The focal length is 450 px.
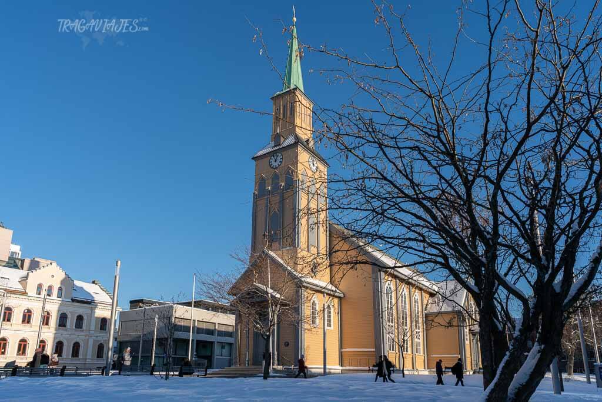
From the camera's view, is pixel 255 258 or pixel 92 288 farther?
pixel 92 288

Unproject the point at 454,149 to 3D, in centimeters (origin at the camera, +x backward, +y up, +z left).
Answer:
(-671, 77, -231)

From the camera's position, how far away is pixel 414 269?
33.2 feet

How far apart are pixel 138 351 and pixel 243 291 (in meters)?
33.4

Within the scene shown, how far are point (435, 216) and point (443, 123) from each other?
1384 millimetres

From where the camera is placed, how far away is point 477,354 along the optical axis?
47.6 meters

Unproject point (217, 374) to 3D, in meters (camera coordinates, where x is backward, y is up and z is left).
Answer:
(-29.80, -11.52, 5.54)

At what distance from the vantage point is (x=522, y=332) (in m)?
6.36

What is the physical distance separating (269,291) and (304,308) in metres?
4.99

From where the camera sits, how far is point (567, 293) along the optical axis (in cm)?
651

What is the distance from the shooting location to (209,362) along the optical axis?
195 feet

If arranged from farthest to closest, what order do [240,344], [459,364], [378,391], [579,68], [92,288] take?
[92,288]
[240,344]
[459,364]
[378,391]
[579,68]

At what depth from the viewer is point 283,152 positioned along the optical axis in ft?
129

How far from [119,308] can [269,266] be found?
102 ft

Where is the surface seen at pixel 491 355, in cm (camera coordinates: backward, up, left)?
(-700, -242, -298)

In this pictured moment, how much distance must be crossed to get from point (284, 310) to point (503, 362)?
2460 cm

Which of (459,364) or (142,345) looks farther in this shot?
(142,345)

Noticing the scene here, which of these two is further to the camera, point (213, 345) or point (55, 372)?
point (213, 345)

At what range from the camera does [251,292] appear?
3058cm

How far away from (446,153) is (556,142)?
1.53 m

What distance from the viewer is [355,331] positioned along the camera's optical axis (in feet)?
112

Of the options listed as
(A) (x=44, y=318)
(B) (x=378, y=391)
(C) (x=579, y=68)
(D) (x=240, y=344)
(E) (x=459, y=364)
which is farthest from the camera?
(A) (x=44, y=318)

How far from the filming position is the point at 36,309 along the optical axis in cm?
4541
